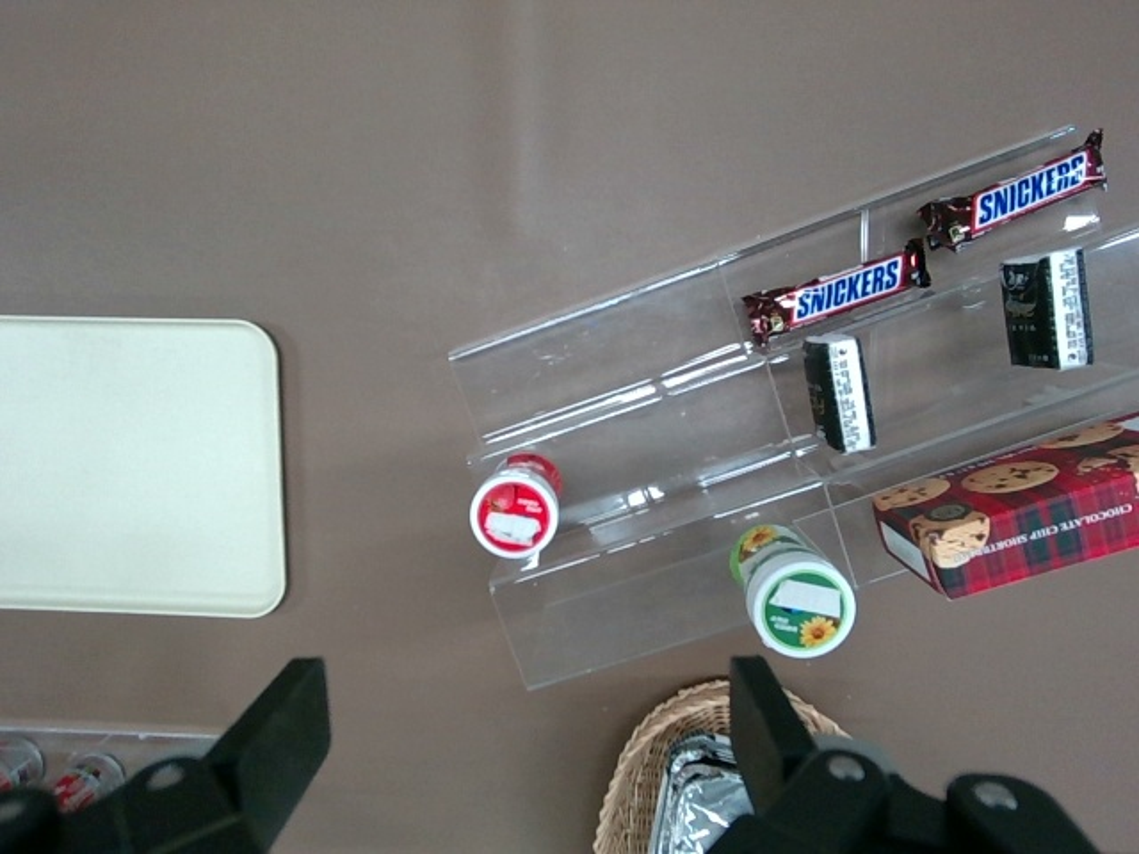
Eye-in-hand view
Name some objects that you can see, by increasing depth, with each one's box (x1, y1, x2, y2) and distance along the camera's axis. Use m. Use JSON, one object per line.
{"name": "white green-lidded container", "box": [730, 525, 856, 658], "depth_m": 0.349}
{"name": "white red-lidded container", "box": [470, 452, 562, 559], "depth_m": 0.422}
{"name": "black small box", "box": [803, 333, 876, 454], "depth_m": 0.430}
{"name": "candy bar", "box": [744, 240, 931, 345], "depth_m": 0.485}
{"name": "silver foil pouch", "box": [648, 733, 753, 854], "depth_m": 0.523}
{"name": "clear plastic organizer", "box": [450, 126, 1139, 687], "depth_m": 0.568}
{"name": "wicker basket", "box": [593, 680, 847, 854], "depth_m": 0.580}

